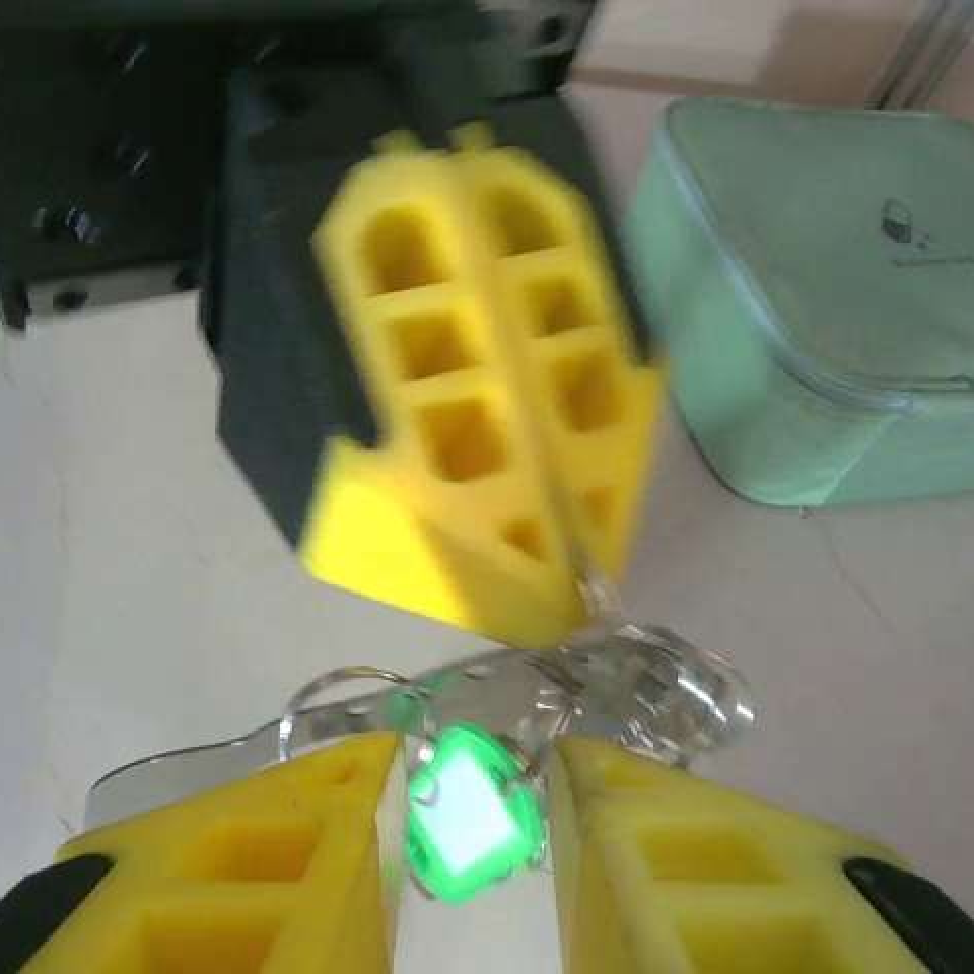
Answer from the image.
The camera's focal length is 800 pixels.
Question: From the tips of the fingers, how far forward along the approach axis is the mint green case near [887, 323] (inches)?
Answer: Looks like 12 inches.

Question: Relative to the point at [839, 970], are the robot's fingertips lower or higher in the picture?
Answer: In the picture, the robot's fingertips appear higher than the point at [839, 970].

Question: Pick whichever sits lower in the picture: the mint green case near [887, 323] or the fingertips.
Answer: The fingertips are lower in the picture.

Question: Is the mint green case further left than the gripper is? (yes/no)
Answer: No.

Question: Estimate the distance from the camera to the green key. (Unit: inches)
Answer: It's 4 inches away.

